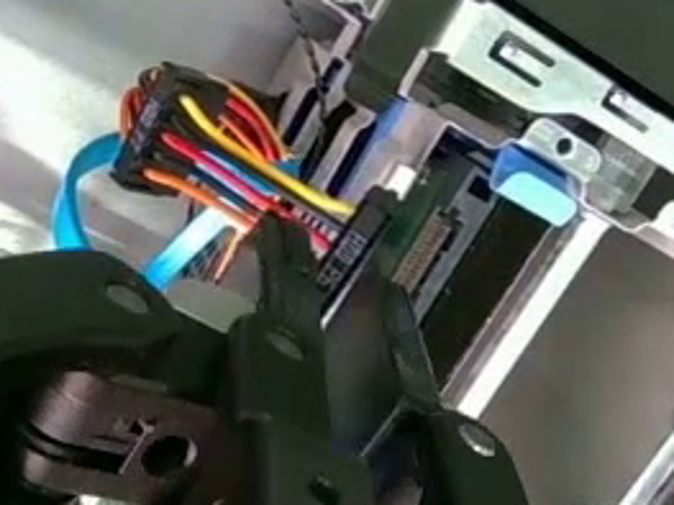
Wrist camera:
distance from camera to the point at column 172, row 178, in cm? 18.7 centimeters
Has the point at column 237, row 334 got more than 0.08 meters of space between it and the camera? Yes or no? yes
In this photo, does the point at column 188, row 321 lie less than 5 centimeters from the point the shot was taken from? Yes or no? no
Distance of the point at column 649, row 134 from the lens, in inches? 7.6 inches
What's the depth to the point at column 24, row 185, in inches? 13.2 inches
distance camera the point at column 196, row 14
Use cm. 33.3 centimeters
